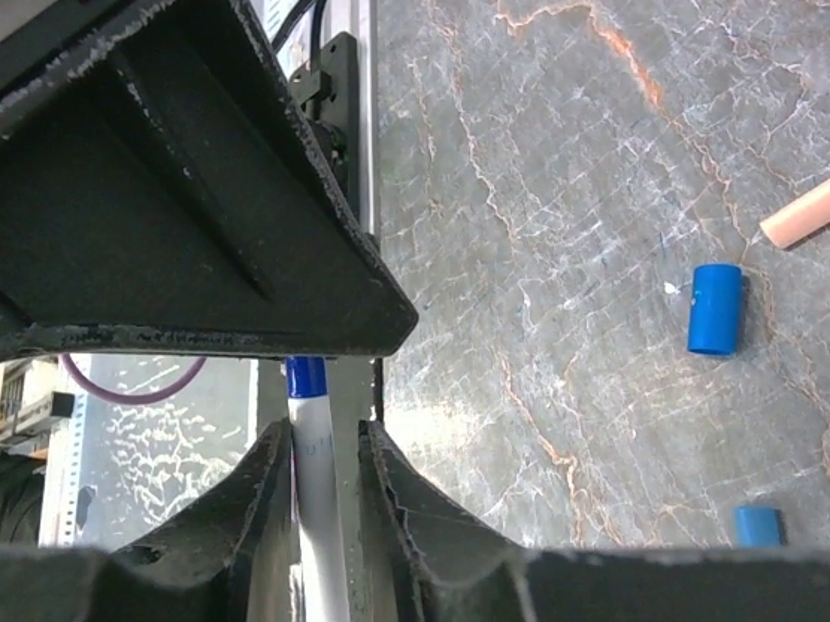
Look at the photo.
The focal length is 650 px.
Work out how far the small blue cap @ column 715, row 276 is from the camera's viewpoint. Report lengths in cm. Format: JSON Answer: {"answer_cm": 22.5}
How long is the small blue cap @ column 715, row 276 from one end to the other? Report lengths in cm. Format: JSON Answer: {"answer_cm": 3.2}
